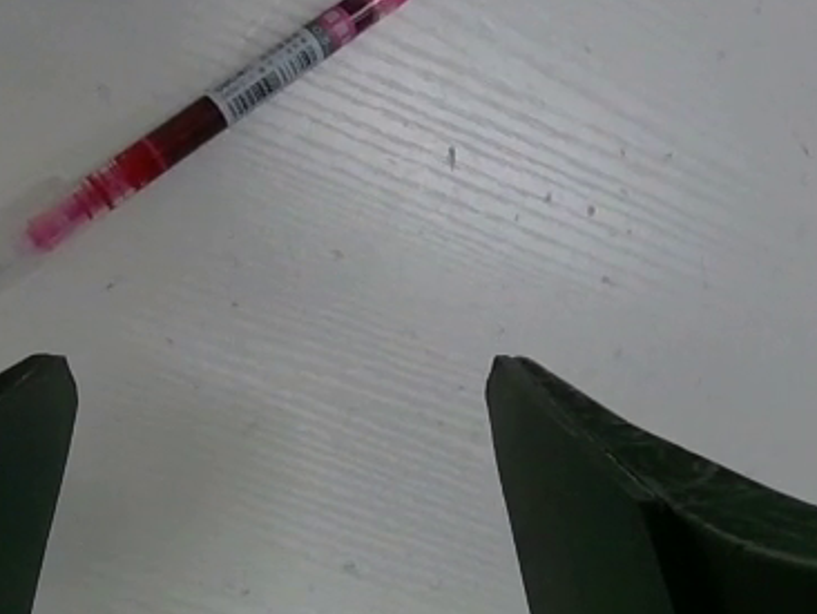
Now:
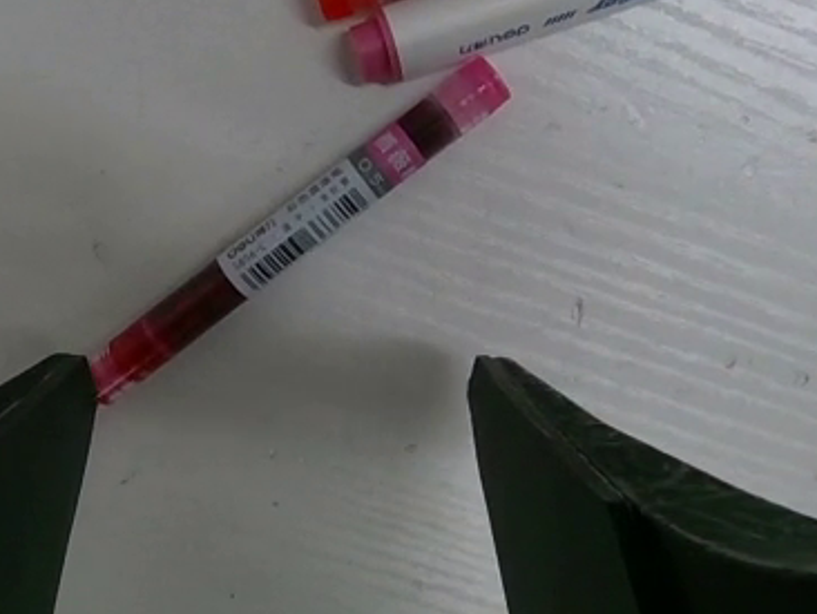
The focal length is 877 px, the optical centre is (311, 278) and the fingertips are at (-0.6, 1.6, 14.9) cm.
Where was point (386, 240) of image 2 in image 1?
[327, 91]
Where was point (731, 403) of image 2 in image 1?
[550, 225]
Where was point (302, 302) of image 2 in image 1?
[264, 133]
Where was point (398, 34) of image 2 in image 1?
out of view
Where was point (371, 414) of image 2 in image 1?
[310, 227]
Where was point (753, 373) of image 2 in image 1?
[562, 205]
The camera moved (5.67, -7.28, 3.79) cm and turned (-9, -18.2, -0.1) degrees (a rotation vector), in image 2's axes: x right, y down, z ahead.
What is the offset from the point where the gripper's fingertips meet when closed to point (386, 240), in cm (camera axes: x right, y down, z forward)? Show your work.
Match in image 1: (327, 91)
Lens distortion: small
With the camera's turn undone = (327, 91) rotated by (9, 18.2, 0.1) degrees = (627, -77)
Parallax in y = -77 − 240 = -317 px
Pixels from centre = -77 − 278 = -355 px
Depth = (focal length × move down − pixels from centre × move ahead) / parallax = (877 × (-7.28) − (-355) × 3.79) / (-317) = (-6384.56 − (-1345.45)) / (-317) = -5039.11 / (-317) = 15.9 cm
Right of the camera = (x − centre x) × depth / focal length = (386 − 311) × 15.9 / 877 = 1.4 cm
Down from the camera = (y − centre y) × depth / focal length = (240 − 278) × 15.9 / 877 = -0.7 cm
Offset = (right, down, depth) − fingertips = (1.4, -0.7, 15.9) − (-0.6, 1.6, 14.9) = (2.0, -2.3, 1.0) cm
Between the fingers? no
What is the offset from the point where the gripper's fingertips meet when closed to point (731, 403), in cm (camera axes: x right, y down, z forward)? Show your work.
Match in image 1: (550, 225)
Lens distortion: small
With the camera's turn undone = (550, 225) rotated by (9, 18.2, 0.1) degrees = (902, 64)
Parallax in y = 64 − 403 = -339 px
Pixels from centre = 64 − 278 = -214 px
Depth = (focal length × move down − pixels from centre × move ahead) / parallax = (877 × (-7.28) − (-214) × 3.79) / (-339) = (-6384.56 − (-811.06)) / (-339) = -5573.5 / (-339) = 16.4 cm
Right of the camera = (x − centre x) × depth / focal length = (731 − 311) × 16.4 / 877 = 7.9 cm
Down from the camera = (y − centre y) × depth / focal length = (403 − 278) × 16.4 / 877 = 2.3 cm
Offset = (right, down, depth) − fingertips = (7.9, 2.3, 16.4) − (-0.6, 1.6, 14.9) = (8.5, 0.7, 1.5) cm
Between the fingers? no
